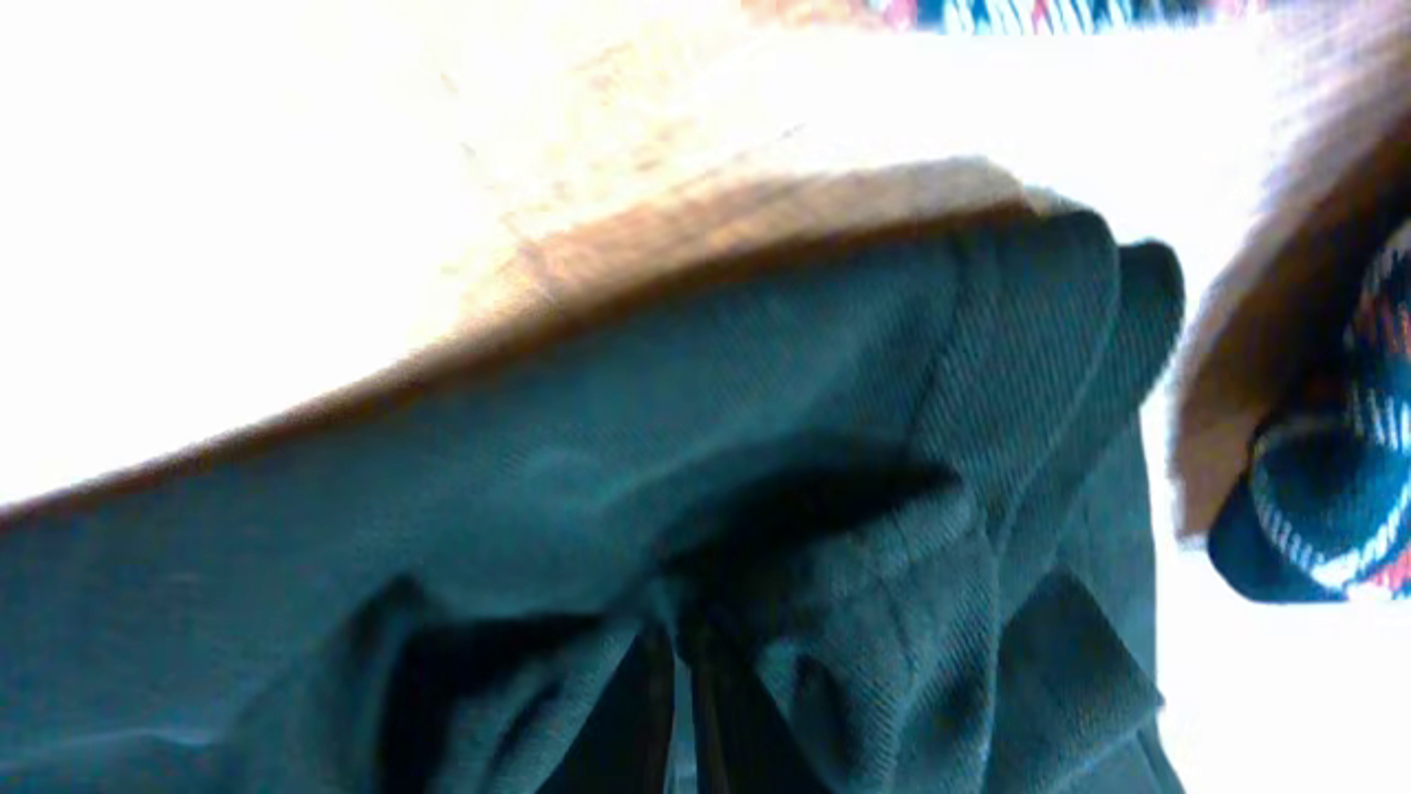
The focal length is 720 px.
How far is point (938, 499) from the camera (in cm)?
10.5
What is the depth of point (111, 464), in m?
0.09
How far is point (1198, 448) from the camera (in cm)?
12.8
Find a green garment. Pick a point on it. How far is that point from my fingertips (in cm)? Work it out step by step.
Where the fingertips would meet: pixel (697, 657), depth: about 9.5 cm
Green garment: pixel (796, 486), depth: about 10.5 cm
Forward = object depth - fingertip depth = 10.5 - 9.5 = 1.0 cm
Right of the fingertips: about 1.5 cm
Down from the fingertips: about -2.1 cm
Distance = sqrt(forward^2 + right^2 + down^2) = sqrt(1.0^2 + 1.5^2 + (-2.1)^2) = 2.8 cm
